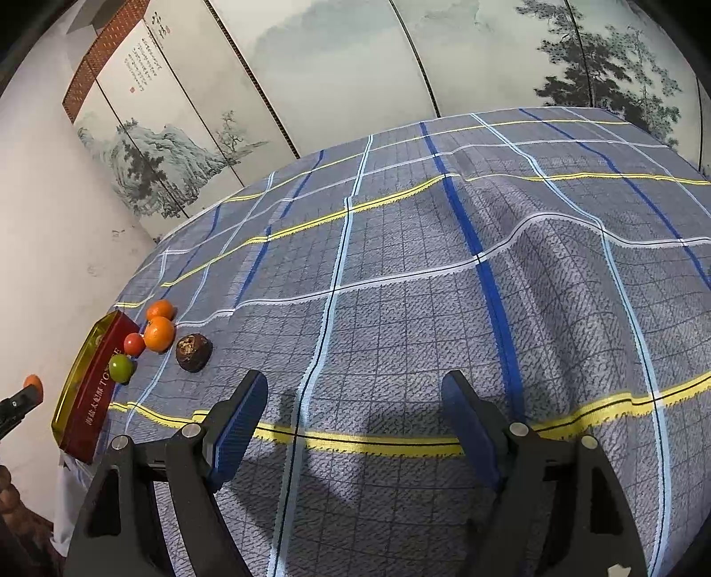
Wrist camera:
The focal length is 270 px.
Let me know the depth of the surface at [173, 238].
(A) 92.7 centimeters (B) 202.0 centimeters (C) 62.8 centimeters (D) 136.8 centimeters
(C) 62.8 centimeters
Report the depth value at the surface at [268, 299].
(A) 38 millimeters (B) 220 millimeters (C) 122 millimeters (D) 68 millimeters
(B) 220 millimeters
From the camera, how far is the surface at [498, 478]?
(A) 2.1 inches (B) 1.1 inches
(A) 2.1 inches
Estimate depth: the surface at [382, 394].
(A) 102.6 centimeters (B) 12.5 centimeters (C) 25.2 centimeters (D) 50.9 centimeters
(B) 12.5 centimeters
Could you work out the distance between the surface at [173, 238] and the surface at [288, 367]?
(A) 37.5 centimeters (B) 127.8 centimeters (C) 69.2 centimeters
(C) 69.2 centimeters
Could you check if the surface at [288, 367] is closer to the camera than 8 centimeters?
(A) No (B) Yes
(A) No
